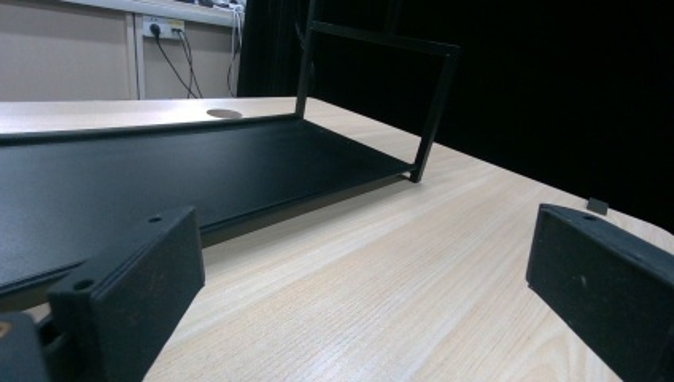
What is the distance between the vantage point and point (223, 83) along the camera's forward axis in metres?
1.78

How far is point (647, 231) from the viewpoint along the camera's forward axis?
0.36 m

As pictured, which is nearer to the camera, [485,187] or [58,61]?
[485,187]

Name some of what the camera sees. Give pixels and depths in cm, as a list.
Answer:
- wall socket (162, 26): 146.2 cm

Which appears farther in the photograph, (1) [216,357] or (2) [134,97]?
(2) [134,97]

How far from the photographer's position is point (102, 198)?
247mm

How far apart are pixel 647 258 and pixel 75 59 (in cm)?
170.6

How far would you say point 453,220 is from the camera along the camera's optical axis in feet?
1.03

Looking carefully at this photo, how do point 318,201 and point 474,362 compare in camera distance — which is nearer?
point 474,362

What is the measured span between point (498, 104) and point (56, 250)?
2.747 ft

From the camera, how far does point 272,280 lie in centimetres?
20.7

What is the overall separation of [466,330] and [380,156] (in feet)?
0.81

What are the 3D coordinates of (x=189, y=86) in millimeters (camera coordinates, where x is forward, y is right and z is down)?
(1660, -709, -505)

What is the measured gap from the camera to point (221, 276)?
0.20m

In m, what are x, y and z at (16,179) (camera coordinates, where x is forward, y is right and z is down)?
(0.251, -0.235, -0.009)

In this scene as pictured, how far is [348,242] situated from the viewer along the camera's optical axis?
0.26m

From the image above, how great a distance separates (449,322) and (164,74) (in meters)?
1.71

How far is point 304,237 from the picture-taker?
25.2 cm
